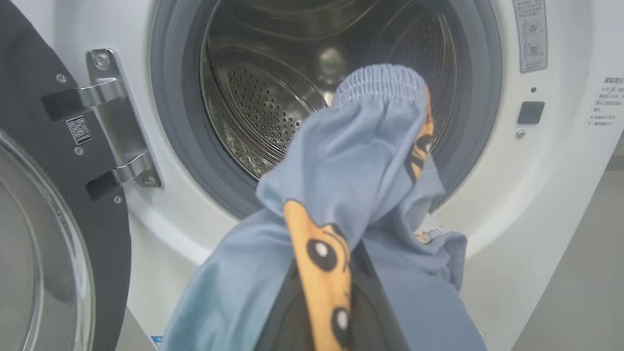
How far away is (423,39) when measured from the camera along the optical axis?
0.538 metres

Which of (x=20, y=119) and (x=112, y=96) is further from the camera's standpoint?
(x=112, y=96)

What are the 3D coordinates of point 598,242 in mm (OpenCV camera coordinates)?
(755, 179, 701)

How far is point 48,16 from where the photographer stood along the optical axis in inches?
9.52

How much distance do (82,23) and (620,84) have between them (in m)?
0.475

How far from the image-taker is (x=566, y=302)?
56.6 cm

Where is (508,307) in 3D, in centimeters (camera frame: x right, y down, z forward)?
(27.5, 18.6, 39.0)

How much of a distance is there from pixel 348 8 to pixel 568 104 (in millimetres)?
369

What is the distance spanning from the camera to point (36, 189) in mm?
162

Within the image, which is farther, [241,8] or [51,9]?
[241,8]

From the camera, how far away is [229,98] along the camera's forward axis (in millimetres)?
636

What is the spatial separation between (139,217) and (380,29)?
471 mm

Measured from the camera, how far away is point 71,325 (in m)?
0.185

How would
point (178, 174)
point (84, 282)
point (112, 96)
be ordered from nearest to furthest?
point (84, 282) → point (112, 96) → point (178, 174)

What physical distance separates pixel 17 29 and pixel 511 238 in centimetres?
48.0

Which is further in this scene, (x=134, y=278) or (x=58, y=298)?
(x=134, y=278)

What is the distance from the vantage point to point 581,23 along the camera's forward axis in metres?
0.224

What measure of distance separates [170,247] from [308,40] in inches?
15.78

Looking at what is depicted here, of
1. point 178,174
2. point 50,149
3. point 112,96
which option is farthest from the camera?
point 178,174

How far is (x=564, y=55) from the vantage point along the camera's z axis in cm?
24.4

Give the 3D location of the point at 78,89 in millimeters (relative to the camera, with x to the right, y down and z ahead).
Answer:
(-187, -69, 249)

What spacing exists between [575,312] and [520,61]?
0.595 metres

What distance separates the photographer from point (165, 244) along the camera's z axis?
0.359 metres
